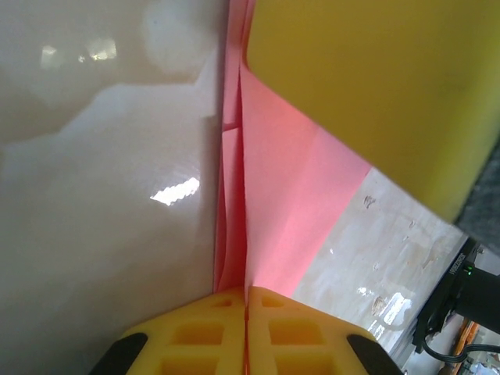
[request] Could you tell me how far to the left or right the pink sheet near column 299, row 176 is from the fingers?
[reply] 16 millimetres right
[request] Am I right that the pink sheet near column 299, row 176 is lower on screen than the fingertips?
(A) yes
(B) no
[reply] (B) no
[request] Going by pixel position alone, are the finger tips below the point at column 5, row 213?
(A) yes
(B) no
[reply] (A) yes
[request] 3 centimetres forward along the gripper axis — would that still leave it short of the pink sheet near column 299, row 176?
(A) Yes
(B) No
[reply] (B) No
